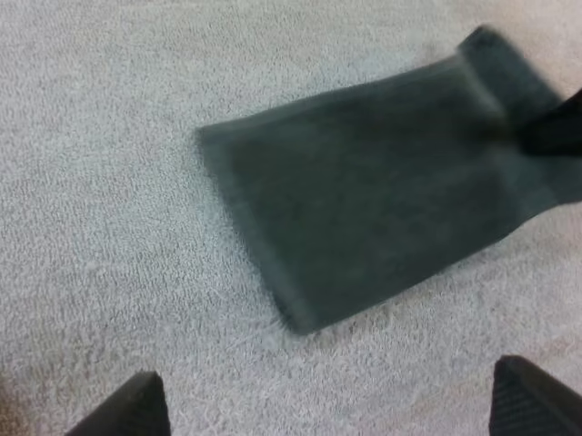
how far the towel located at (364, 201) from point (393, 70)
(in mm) Around 141 mm, point to point.
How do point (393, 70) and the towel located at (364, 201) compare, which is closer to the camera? The towel located at (364, 201), I think.
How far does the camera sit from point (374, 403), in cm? Roughly 35.2 cm.
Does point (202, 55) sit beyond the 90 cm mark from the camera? No
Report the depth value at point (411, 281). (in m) That's 0.379 m.
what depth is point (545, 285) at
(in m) The depth is 0.449 m.
